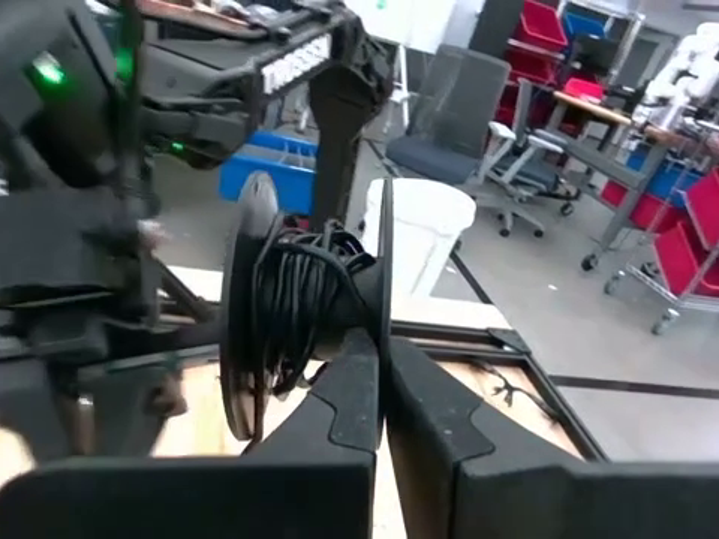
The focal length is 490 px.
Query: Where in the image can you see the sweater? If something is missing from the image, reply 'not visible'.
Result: not visible
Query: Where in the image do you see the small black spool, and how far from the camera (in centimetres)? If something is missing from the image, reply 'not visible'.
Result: (301, 313), 12.4 centimetres
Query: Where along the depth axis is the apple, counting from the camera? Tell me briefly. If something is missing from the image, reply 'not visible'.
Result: not visible
